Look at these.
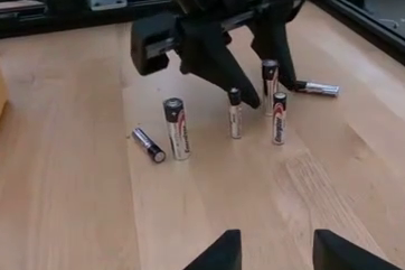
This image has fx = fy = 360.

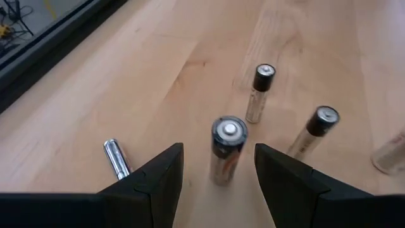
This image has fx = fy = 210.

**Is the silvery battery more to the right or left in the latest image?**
left

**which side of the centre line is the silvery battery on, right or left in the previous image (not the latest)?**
right

